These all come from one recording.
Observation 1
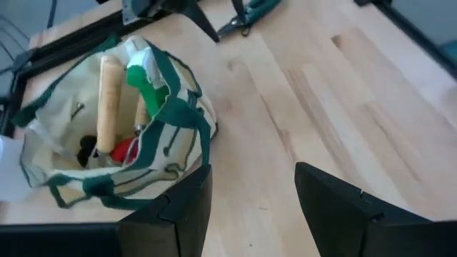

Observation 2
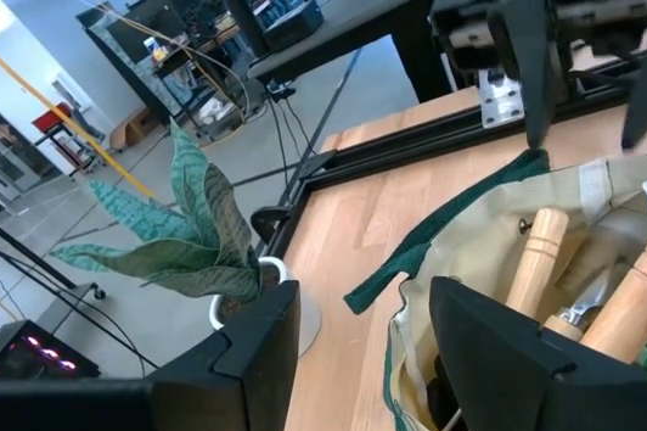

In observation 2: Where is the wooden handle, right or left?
right

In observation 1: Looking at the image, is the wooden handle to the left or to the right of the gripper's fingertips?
left

